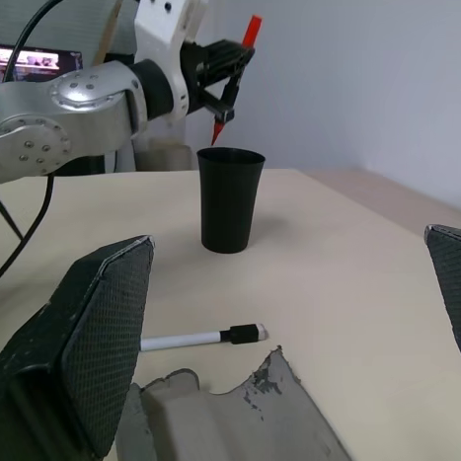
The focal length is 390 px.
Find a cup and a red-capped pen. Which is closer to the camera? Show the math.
Cup: at (230, 200), depth ≈ 45.8 cm
Red-capped pen: at (252, 32), depth ≈ 38.7 cm
Compare the depths: 38.7 < 45.8
Closer to the camera: red-capped pen
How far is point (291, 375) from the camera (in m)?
0.27
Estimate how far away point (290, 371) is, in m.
0.27
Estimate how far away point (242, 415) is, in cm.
26.9
